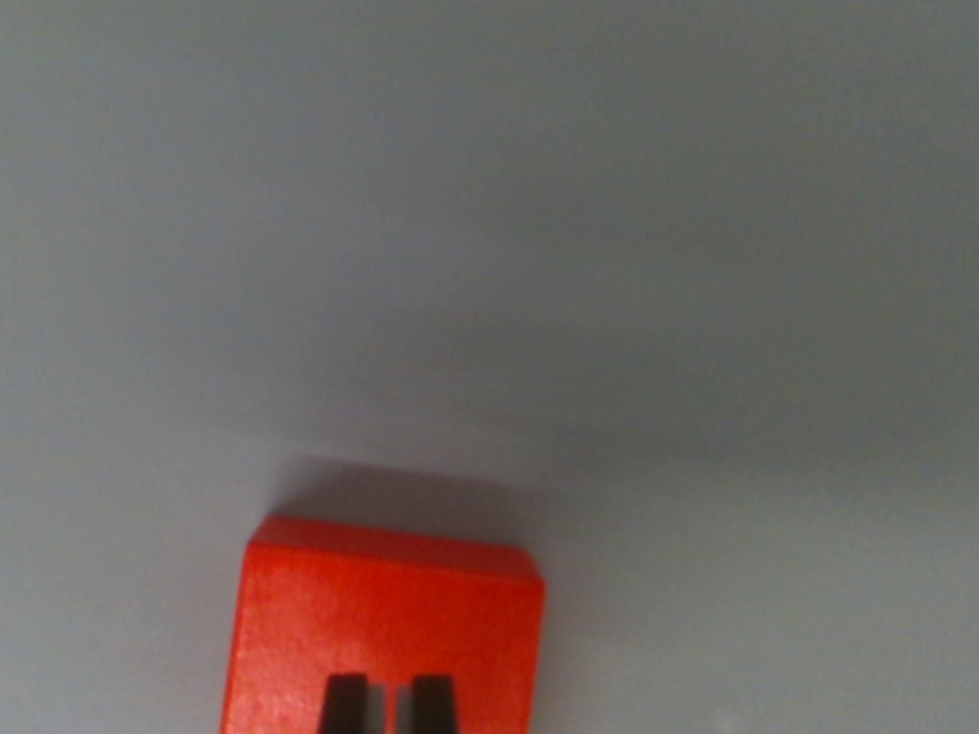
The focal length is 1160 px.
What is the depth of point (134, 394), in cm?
18.8
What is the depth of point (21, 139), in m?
0.187
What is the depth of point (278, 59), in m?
0.186
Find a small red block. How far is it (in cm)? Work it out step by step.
Position in the image: (337, 598)
Edges: (234, 638), (534, 676)
Size in the image = sqrt((534 - 234)**2 + (676 - 638)**2) = 302 px
Actual size ~ 4.4 cm
Depth = focal length * actual size / size in the image = 1160 * 4.4 / 302 = 16.9 cm
